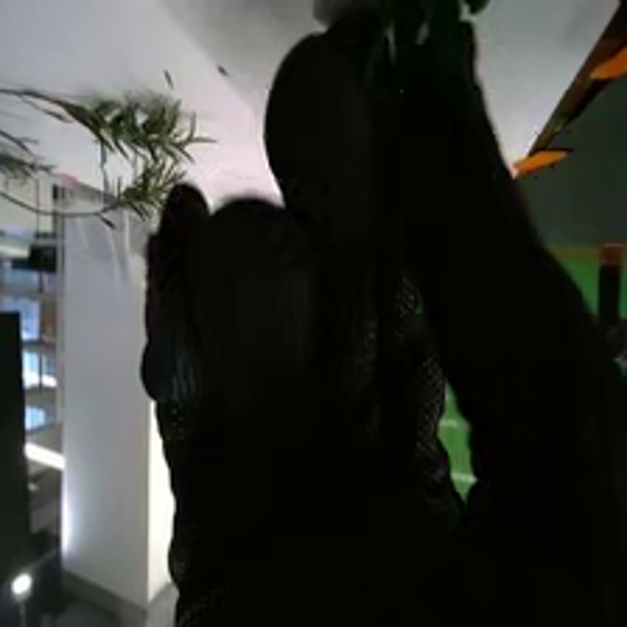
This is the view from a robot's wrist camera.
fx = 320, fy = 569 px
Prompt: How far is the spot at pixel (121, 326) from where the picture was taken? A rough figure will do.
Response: I'd estimate 278 centimeters.

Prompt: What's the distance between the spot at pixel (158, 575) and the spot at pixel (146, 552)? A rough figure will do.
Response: I'd say 23 centimeters.

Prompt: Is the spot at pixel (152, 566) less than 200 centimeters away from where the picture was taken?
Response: No.

